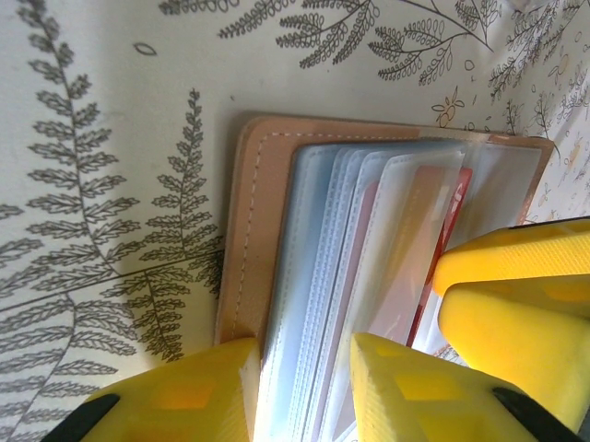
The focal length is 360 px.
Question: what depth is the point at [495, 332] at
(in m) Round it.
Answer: 0.09 meters

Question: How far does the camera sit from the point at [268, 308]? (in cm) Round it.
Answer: 9 centimeters

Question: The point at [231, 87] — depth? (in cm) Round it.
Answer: 7 centimeters

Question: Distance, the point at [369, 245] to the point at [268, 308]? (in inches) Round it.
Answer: 1 inch

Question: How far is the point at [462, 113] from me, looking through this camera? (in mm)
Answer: 123 millimeters

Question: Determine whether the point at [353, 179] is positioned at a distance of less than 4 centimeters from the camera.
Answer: No

